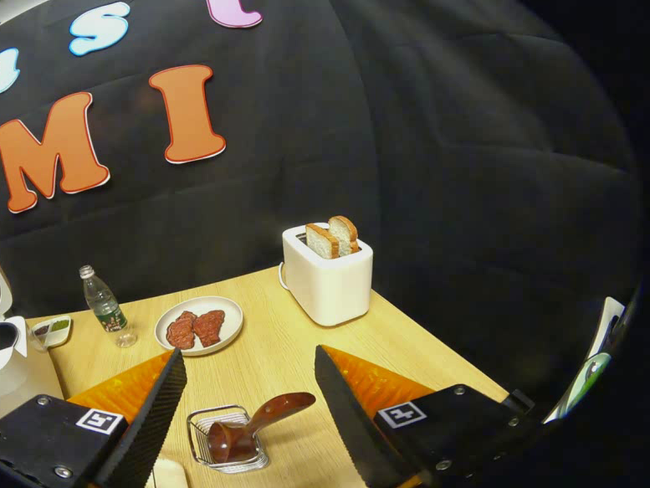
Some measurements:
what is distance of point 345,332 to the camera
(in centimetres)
48.5 centimetres.
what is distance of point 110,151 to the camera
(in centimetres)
47.9 centimetres.
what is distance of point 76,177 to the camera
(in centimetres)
45.0 centimetres.
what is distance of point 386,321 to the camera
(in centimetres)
50.0 centimetres.
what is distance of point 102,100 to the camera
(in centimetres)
41.0 centimetres.
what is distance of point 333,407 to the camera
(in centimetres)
11.2 centimetres.
